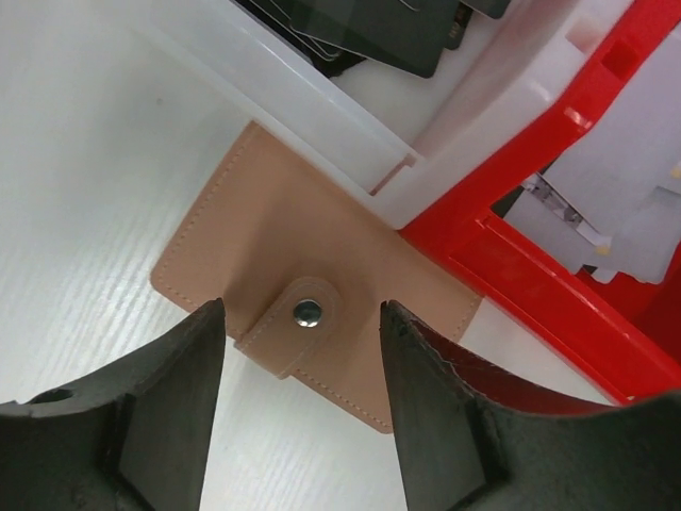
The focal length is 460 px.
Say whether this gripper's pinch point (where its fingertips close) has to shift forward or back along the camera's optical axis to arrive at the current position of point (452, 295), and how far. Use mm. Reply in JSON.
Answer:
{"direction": "forward", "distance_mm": 23}

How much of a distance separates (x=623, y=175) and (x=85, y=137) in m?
0.203

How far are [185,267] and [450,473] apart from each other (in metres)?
0.110

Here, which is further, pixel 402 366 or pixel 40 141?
pixel 40 141

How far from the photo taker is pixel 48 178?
6.69 inches

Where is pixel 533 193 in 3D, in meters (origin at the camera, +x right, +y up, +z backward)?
(0.071, 0.023, -0.174)

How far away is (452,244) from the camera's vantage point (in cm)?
15.3

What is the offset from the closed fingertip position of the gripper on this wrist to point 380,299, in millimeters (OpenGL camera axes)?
(27, 2, -16)

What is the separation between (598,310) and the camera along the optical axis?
15.3 centimetres

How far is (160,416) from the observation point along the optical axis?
0.262 ft

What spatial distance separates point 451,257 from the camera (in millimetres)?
156

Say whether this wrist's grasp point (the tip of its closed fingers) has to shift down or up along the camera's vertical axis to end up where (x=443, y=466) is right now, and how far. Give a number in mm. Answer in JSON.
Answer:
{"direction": "down", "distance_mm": 20}

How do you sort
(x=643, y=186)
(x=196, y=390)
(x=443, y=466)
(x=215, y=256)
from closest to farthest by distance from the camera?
(x=443, y=466) < (x=196, y=390) < (x=215, y=256) < (x=643, y=186)

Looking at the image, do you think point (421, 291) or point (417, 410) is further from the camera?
point (421, 291)

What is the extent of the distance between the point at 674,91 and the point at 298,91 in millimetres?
140

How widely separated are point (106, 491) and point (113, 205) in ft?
0.449

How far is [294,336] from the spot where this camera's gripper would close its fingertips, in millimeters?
13

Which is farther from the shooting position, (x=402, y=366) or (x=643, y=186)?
(x=643, y=186)

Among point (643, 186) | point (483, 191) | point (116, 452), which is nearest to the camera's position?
point (116, 452)

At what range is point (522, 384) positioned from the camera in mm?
85

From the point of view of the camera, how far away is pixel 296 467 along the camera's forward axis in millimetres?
193

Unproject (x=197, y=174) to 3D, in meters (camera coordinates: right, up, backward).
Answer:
(-0.057, 0.032, -0.177)

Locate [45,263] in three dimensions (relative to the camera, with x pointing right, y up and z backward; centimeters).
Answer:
(-11.7, -0.3, -17.2)

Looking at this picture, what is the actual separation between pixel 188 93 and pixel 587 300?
0.524 feet

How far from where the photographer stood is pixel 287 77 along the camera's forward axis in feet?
0.448

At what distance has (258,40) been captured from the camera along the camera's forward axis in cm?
13.3
